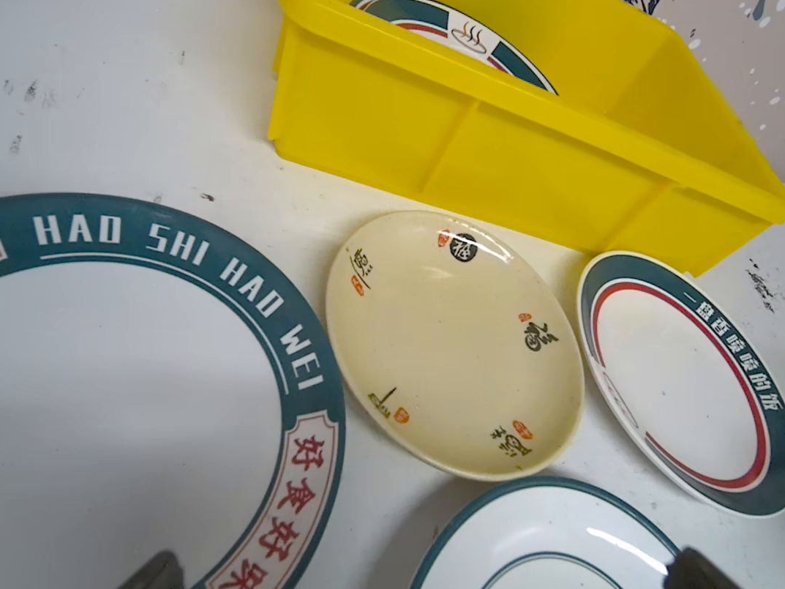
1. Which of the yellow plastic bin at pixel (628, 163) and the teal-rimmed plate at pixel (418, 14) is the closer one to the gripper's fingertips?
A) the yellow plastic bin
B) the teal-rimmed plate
A
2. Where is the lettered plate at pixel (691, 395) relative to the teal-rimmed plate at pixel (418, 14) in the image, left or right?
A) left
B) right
B
